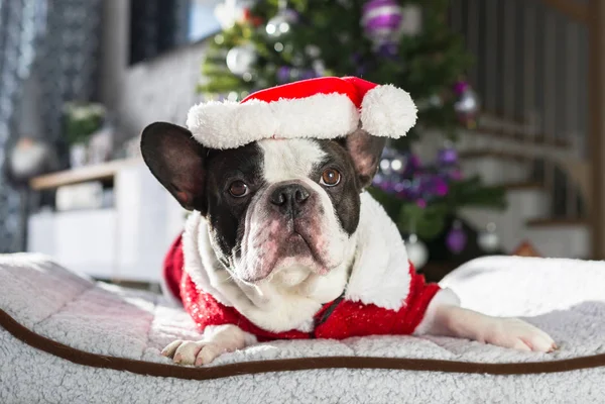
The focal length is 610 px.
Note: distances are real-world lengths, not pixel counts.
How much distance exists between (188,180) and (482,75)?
3.56m

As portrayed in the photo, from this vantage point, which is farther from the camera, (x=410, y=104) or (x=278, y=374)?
(x=410, y=104)

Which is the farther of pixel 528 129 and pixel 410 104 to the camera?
pixel 528 129

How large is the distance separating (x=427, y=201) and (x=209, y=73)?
105 cm

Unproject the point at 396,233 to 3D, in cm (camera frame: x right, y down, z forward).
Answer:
(17, 6, 112)

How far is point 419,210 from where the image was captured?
2.04 metres

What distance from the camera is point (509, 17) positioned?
4324mm

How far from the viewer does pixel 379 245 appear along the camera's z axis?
41.3 inches

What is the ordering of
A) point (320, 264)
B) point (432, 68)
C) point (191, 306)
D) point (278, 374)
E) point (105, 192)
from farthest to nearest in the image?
point (105, 192) → point (432, 68) → point (191, 306) → point (320, 264) → point (278, 374)

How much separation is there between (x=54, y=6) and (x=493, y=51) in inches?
130

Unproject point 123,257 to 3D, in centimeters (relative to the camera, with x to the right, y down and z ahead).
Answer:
(-100, 31, 339)

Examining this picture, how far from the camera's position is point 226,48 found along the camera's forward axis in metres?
2.61

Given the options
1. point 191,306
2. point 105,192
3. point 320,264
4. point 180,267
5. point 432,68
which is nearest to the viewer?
point 320,264

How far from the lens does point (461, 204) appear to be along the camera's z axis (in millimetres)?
2318

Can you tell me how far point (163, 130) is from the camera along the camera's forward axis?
3.43 feet

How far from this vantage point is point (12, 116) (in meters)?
4.45

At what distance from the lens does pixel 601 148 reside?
11.9 ft

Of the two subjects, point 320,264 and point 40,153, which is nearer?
point 320,264

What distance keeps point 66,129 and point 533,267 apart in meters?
4.09

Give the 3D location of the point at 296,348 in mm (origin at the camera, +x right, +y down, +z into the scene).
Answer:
(-8, 205, 853)

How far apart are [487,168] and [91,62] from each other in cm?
325

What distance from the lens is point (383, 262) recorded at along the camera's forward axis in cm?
104

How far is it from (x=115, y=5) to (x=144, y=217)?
247 cm
